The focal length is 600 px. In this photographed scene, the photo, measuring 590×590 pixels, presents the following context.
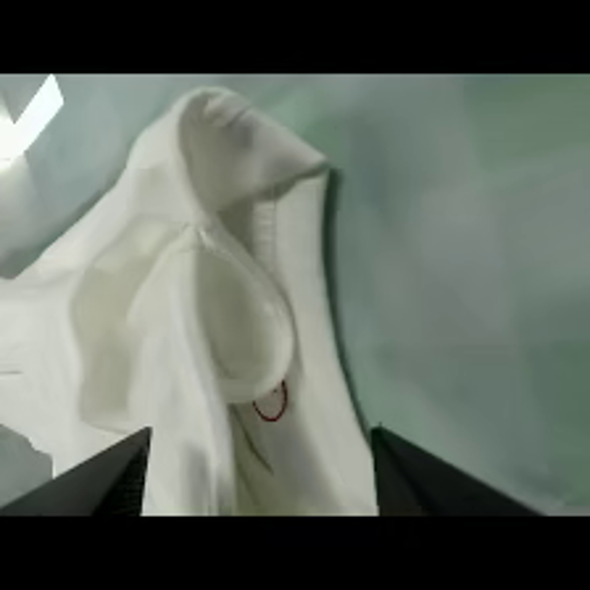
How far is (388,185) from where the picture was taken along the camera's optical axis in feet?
0.49

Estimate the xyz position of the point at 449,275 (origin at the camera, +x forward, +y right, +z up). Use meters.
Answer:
(0.145, 0.046, 0.013)

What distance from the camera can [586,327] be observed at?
0.12m

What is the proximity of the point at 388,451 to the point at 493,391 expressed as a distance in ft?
0.14

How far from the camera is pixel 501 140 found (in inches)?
4.91

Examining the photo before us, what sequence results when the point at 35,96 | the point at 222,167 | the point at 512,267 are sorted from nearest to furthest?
the point at 512,267
the point at 222,167
the point at 35,96

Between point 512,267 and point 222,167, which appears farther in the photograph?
point 222,167

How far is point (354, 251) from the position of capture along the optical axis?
16.7 centimetres

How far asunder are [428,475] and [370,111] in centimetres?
9.3

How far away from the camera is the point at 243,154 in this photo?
0.567 ft

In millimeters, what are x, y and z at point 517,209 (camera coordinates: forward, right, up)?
(127, 55, 25)

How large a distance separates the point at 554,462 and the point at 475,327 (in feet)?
0.12

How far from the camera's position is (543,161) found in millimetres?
119

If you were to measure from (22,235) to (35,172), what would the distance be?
2.78 inches

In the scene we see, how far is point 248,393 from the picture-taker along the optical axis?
19.5cm

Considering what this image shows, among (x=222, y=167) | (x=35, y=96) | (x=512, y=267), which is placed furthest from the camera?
(x=35, y=96)

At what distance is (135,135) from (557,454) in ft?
0.61

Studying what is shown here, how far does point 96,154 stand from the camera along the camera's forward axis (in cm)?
27.0

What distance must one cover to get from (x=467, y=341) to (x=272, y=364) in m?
0.07

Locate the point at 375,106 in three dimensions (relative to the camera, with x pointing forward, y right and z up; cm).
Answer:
(14.6, 2.9, 5.4)

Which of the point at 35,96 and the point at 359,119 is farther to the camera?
the point at 35,96

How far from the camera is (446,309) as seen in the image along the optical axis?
0.489 feet

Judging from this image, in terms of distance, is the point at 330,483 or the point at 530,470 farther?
the point at 330,483
